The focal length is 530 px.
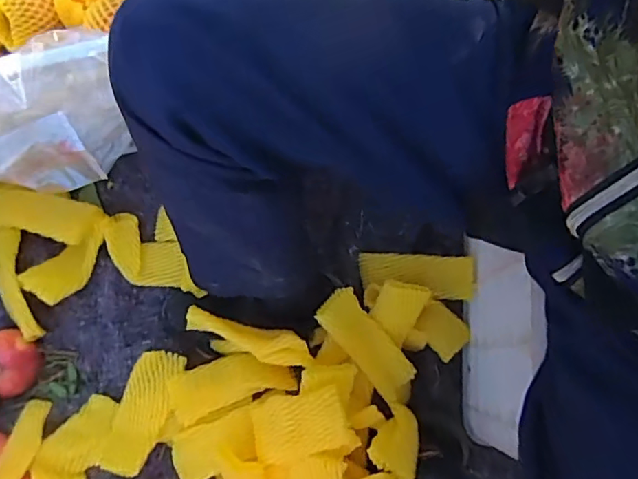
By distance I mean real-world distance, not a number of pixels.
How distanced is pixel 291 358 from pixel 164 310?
21.3 centimetres

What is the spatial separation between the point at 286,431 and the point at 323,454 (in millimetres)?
52

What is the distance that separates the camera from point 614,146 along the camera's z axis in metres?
0.277

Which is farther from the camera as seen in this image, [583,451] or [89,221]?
[89,221]

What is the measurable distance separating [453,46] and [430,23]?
0.099ft

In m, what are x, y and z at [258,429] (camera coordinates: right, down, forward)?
(-0.074, 0.226, 0.659)

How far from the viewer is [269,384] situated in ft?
2.382

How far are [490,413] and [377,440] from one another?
140 millimetres

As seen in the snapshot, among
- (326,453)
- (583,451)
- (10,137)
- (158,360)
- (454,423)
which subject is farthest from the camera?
(454,423)

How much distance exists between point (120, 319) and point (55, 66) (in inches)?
14.97

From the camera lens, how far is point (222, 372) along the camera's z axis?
0.714 metres

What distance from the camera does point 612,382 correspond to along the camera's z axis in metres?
0.386

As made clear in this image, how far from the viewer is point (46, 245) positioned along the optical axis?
75.8cm

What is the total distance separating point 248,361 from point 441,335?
0.896ft

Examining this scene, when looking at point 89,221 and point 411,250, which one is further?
point 411,250

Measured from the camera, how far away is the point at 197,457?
0.711 meters

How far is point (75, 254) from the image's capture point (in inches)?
28.65

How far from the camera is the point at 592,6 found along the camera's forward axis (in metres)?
0.253

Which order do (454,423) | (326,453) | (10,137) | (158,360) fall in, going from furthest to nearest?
(454,423) > (158,360) > (326,453) > (10,137)

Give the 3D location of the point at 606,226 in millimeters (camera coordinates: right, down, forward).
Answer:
(148, -8, 286)

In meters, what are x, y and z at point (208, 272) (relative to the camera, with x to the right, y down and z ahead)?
(-0.135, 0.039, 0.648)

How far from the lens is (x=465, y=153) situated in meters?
0.405

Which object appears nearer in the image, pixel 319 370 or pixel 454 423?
pixel 319 370
